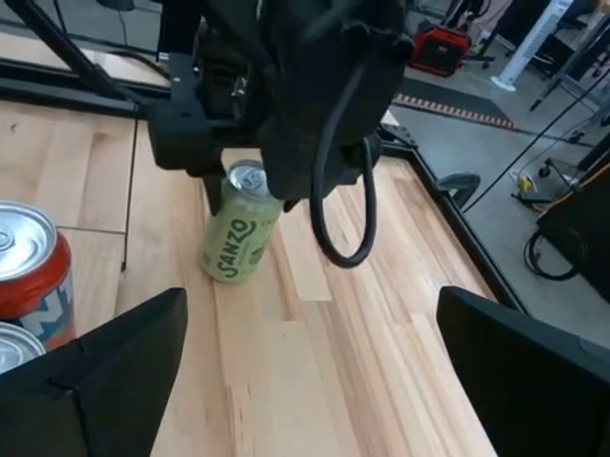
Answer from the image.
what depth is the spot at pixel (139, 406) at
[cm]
It's about 7.6 cm away.
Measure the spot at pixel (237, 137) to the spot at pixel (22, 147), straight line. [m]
It comes to 0.325 m.
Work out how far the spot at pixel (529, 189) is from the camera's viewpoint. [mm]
Roughly 2958 mm.
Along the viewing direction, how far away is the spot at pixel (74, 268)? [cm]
33.3 cm.
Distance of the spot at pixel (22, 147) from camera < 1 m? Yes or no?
Yes.
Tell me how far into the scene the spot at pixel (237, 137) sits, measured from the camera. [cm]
About 30.7 cm from the camera.
